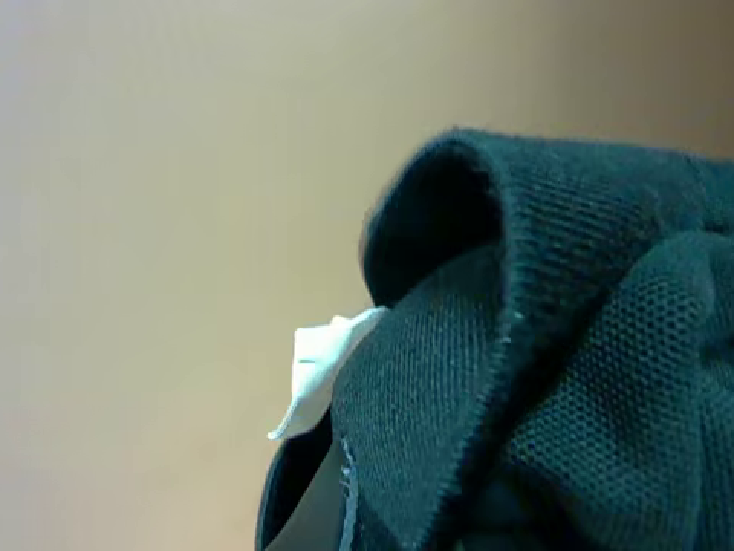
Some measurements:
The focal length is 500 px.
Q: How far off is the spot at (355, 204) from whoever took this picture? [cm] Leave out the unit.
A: 36
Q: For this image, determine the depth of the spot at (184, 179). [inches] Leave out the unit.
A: 13
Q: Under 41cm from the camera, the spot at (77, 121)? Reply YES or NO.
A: YES.
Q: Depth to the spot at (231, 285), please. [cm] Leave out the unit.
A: 38
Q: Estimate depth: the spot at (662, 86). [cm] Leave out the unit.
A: 35
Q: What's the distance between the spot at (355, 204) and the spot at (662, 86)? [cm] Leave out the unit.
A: 24
